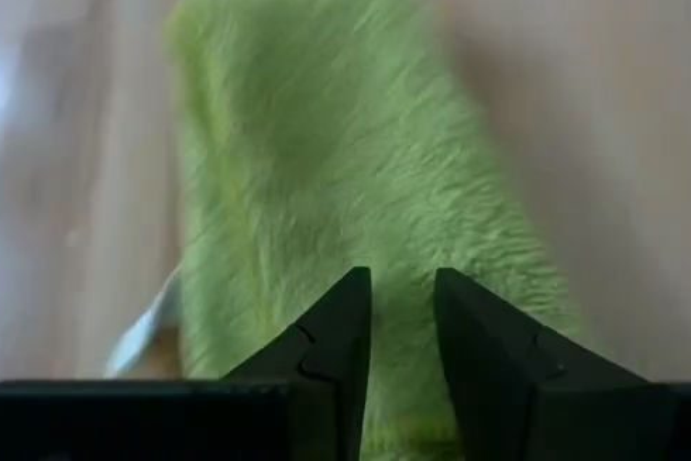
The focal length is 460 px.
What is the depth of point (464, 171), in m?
0.120
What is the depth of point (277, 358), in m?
0.063
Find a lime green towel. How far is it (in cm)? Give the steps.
Position in the image: (341, 171)
Edge pixels: (186, 224), (520, 209)
Size in the image = √((520 − 186)² + (224 − 209)²) = 334 px
Physical size ≈ 9.4 cm
Depth = focal length × physical size ÷ size in the image = 460 × 9.4 ÷ 334 = 12.9 cm
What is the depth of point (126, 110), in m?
0.177
